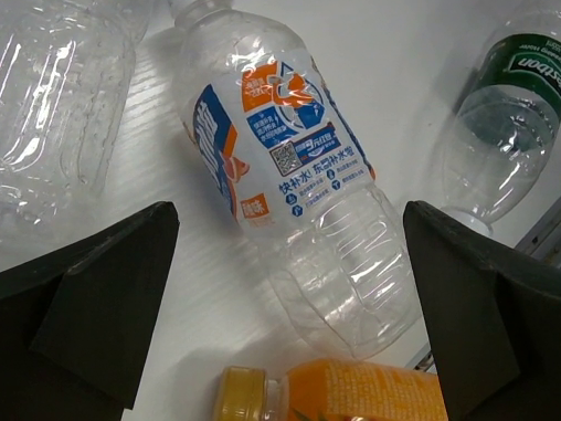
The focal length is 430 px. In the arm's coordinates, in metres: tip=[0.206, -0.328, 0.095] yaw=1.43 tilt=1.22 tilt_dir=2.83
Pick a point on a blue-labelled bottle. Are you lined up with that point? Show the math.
Blue-labelled bottle: pixel (282, 178)
Going straight down, the gripper lands at: (244, 227)
Error right in the picture ≈ 0.008 m
Error up in the picture ≈ 0.018 m
Picture right, in the arm's axes = (cos(yaw), sin(yaw)) = (cos(1.43), sin(1.43)) = (0.140, 0.990)
Picture up, in the arm's axes = (-sin(yaw), cos(yaw)) = (-0.990, 0.140)
Move = error right × picture right + error up × picture up = 0.008 × (0.140, 0.990) + 0.018 × (-0.990, 0.140) = (-0.017, 0.010) m
New position = tip + move = (0.206, -0.328) + (-0.017, 0.010) = (0.189, -0.318) m
Distance to move = √((-0.017)² + 0.010²) = 0.01972 m
Lined up (within 0.02 m)? 0.01972 < 0.02, so yes
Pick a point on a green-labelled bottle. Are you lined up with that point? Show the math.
Green-labelled bottle: pixel (512, 112)
Going straight down, the gripper lands at: (244, 227)
Error right in the picture ≈ 0.166 m
Error up in the picture ≈ 0.079 m
Picture right, in the arm's axes = (cos(yaw), sin(yaw)) = (cos(1.43), sin(1.43)) = (0.140, 0.990)
Picture up, in the arm's axes = (-sin(yaw), cos(yaw)) = (-0.990, 0.140)
Move = error right × picture right + error up × picture up = 0.166 × (0.140, 0.990) + 0.079 × (-0.990, 0.140) = (-0.055, 0.175) m
New position = tip + move = (0.206, -0.328) + (-0.055, 0.175) = (0.151, -0.153) m
Distance to move = √((-0.055)² + 0.175²) = 0.183 m
Lined up (within 0.02 m)? 0.183 ≥ 0.02, so no
